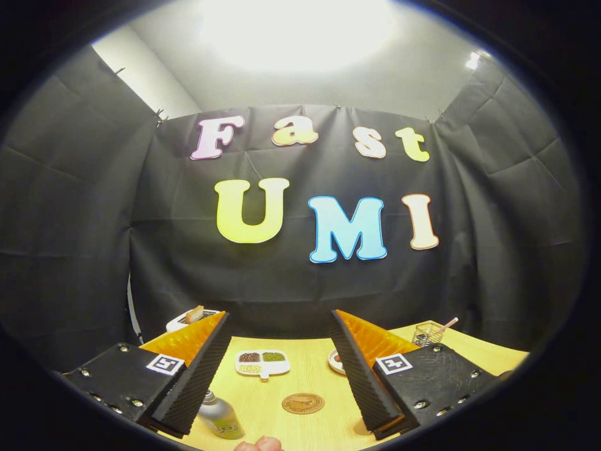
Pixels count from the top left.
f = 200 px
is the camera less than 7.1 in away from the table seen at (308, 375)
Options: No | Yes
No
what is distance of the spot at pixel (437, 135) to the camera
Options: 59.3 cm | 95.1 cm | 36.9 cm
95.1 cm
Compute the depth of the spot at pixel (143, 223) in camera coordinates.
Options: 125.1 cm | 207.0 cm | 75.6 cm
75.6 cm
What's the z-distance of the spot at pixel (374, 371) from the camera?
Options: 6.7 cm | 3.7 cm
6.7 cm
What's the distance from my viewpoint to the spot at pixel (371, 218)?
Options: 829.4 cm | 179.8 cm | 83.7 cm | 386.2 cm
83.7 cm
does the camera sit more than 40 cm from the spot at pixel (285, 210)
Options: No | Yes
Yes
